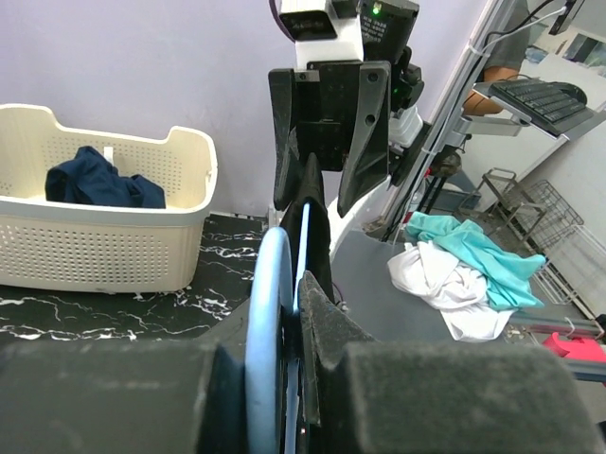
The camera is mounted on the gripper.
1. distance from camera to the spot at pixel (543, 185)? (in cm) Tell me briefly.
Roughly 252.8 cm from the viewpoint.
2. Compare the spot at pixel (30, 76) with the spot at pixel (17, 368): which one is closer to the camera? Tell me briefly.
Should be the spot at pixel (17, 368).
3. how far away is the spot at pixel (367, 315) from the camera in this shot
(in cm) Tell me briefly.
Somewhere near 72.8 cm.
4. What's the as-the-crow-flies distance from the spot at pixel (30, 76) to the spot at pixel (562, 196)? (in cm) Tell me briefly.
Around 280.6 cm, point to point.
